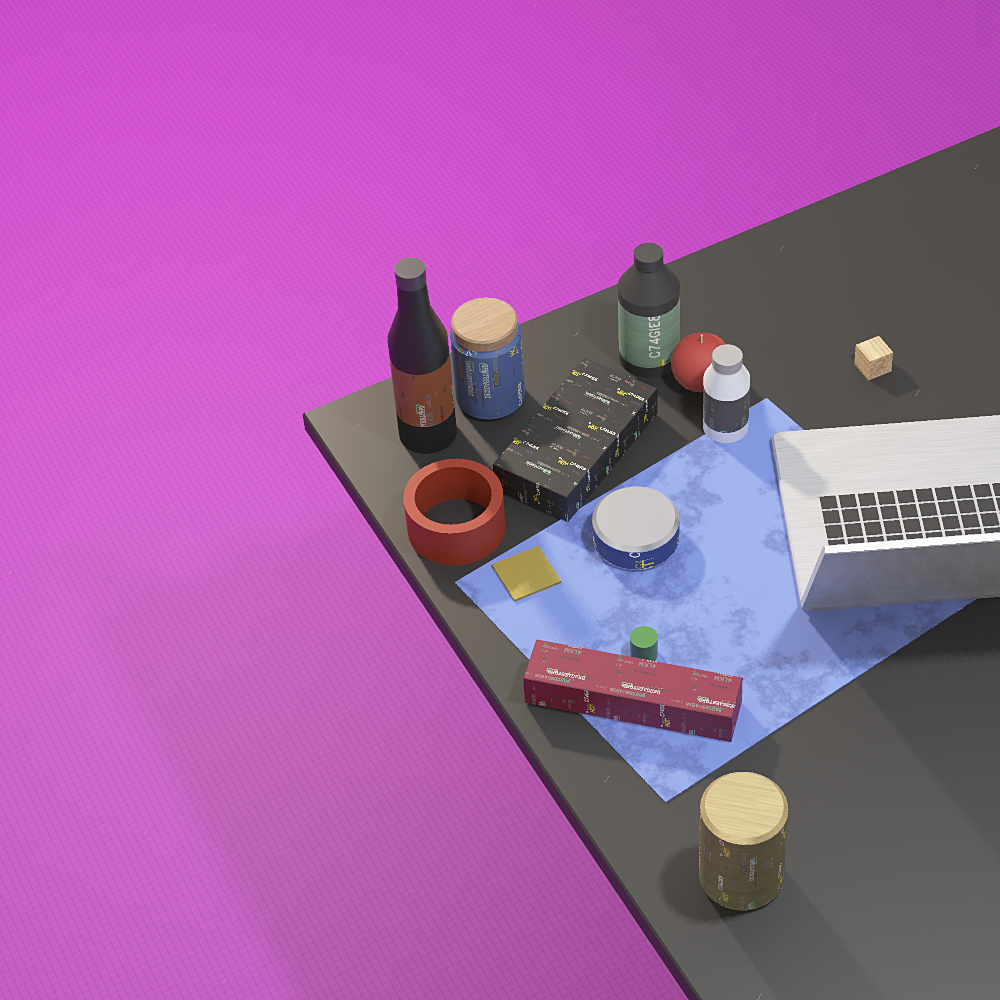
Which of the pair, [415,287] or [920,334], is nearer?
[415,287]

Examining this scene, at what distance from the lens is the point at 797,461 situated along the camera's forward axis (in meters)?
2.417

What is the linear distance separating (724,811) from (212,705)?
45.93 inches

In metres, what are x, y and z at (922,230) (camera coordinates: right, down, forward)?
(0.464, -0.296, 2.652)

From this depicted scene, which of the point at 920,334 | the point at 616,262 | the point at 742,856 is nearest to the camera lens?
the point at 742,856

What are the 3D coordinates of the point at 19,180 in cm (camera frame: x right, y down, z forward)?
(-74.8, -49.7, 375.6)

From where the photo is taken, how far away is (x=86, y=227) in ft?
12.054

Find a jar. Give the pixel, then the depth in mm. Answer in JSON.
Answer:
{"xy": [487, 358], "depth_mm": 2422}

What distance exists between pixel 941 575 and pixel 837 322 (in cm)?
44.3

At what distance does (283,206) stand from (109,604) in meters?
0.796

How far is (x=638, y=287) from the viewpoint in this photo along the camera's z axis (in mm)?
2445

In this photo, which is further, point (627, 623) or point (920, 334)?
point (920, 334)

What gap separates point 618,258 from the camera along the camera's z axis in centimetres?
356.5

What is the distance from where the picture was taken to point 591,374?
2.476 metres

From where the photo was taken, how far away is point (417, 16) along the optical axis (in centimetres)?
397.9

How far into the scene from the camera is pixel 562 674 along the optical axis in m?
2.221

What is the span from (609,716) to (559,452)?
307 millimetres

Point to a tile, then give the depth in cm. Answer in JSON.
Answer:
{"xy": [526, 573], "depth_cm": 235.0}

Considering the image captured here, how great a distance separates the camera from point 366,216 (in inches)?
143.97
